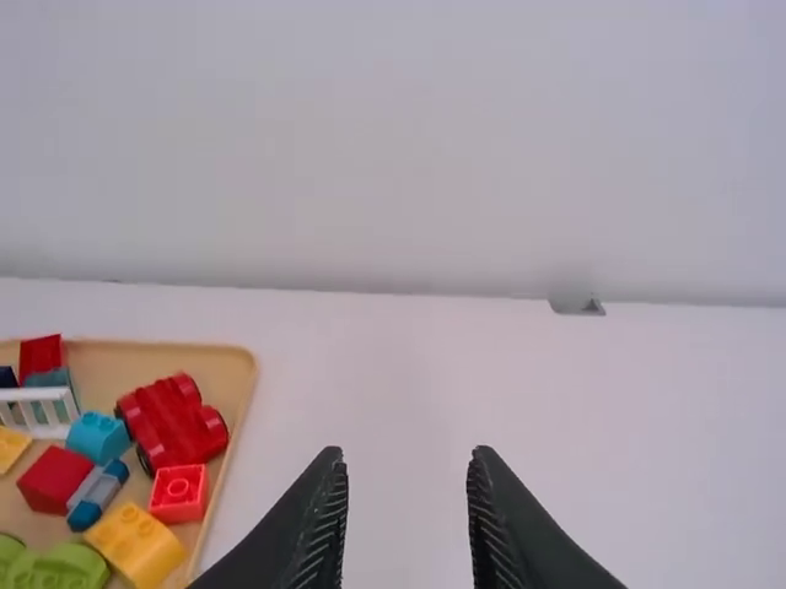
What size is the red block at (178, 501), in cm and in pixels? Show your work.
Actual span ≈ 3.7 cm
Edge pixels: (178, 466), (178, 523)
Span in the image = 523 − 466 = 57 px
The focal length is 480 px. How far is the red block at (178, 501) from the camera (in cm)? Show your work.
Depth = focal length × actual span / span in the image = 480 × 3.7 / 57 = 31.2 cm
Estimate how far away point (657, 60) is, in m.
0.478
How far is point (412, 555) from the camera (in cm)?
32.3
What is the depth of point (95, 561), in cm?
28.2
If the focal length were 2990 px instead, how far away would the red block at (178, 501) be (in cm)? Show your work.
Depth = focal length × actual span / span in the image = 2990 × 3.7 / 57 = 194.1 cm
